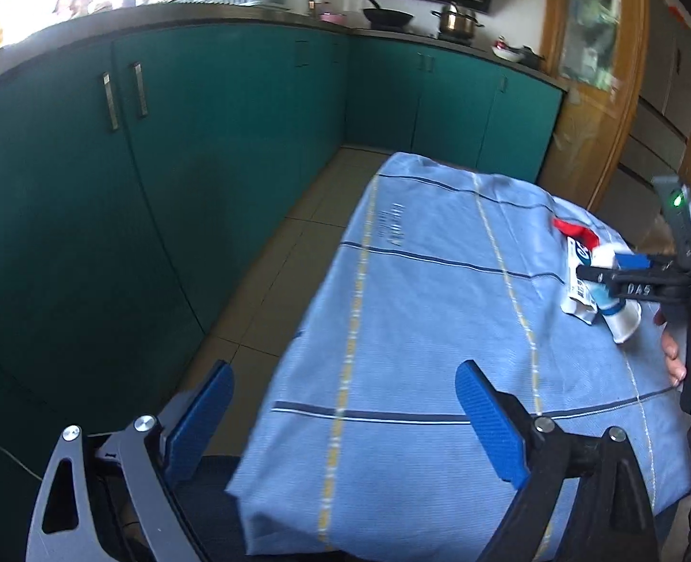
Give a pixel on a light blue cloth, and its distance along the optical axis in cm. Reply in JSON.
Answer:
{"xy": [432, 311], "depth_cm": 24.4}

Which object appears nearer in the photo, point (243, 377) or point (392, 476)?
point (392, 476)

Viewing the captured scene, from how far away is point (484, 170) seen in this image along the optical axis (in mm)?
1621

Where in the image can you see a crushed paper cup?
(624,321)

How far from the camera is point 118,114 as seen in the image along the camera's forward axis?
11.20 inches

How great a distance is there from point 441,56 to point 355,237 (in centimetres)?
157.5

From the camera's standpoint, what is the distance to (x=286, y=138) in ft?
3.006

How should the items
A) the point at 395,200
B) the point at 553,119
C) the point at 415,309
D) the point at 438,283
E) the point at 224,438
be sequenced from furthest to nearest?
the point at 553,119
the point at 224,438
the point at 395,200
the point at 438,283
the point at 415,309

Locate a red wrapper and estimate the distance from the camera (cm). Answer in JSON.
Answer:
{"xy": [577, 230], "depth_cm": 32.4}

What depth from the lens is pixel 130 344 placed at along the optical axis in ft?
1.428

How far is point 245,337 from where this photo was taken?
2.510 ft

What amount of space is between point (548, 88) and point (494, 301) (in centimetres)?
174.7

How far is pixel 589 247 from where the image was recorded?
32.4 centimetres

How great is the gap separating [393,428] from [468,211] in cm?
30.6

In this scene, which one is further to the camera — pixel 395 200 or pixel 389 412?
pixel 395 200

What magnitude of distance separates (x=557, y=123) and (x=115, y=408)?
89.35 inches

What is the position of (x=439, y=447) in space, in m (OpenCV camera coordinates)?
(0.062, 0.109, 0.162)

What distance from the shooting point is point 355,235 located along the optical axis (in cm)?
30.3

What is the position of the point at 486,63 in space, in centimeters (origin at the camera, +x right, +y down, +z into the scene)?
(77.9, -119.9, 114.4)

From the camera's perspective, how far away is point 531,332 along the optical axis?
229 mm
